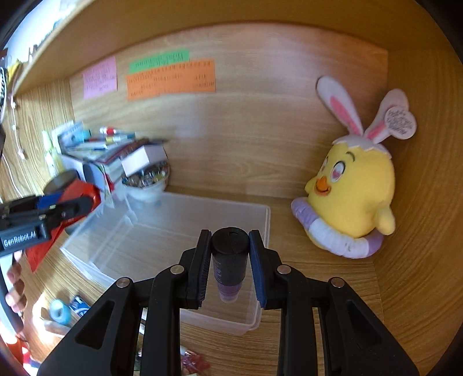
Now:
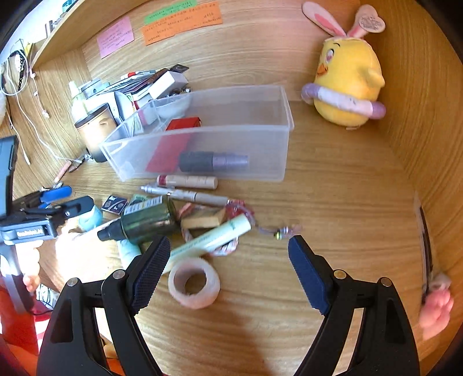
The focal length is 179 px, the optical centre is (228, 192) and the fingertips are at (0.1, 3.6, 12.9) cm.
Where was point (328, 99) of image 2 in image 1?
[320, 239]
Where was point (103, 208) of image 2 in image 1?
[71, 306]
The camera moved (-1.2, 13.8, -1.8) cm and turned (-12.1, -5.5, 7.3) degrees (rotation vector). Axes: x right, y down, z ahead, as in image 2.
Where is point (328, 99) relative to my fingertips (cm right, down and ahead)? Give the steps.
Match in image 1: (320, 239)
Lens distortion: too large to triangulate
Estimated depth ≈ 20.5 cm
Right of the camera ≈ 14.6 cm
Down from the camera ≈ -13.6 cm
From the fingertips = (right, down, depth) − fingertips = (14.6, -13.6, 20.5) − (0.1, 3.6, 12.9) = (14.5, -17.2, 7.6) cm
Between the fingers? no
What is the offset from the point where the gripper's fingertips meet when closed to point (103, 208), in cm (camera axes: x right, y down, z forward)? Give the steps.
Match in image 1: (71, 306)
Lens distortion: too large to triangulate
Estimated depth ≈ 21.7 cm
Right of the camera ≈ -18.4 cm
Down from the camera ≈ 2.4 cm
From the fingertips = (right, down, depth) − fingertips = (-18.4, 2.4, 21.7) − (0.1, 3.6, 12.9) = (-18.5, -1.2, 8.8) cm
Between the fingers? no
